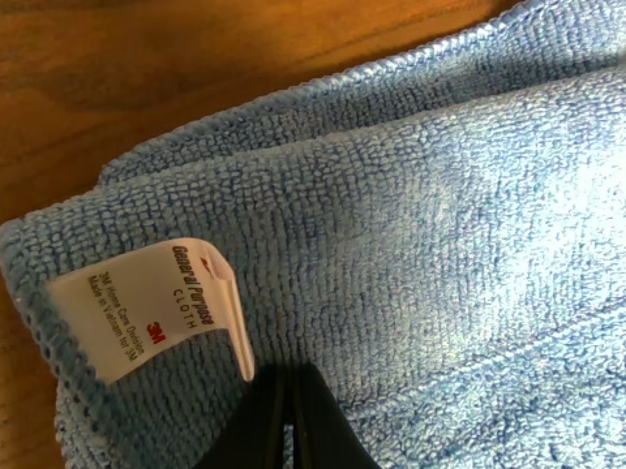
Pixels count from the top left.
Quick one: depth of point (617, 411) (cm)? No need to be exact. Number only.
11
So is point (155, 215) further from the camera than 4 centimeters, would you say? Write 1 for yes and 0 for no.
1
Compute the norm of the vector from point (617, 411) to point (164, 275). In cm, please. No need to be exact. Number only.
12
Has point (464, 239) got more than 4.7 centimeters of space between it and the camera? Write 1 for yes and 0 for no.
1
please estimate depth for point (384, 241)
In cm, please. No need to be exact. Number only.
9
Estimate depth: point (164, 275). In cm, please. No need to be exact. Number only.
8
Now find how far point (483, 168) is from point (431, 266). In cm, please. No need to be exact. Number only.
2
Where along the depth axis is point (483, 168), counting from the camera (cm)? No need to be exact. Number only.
9
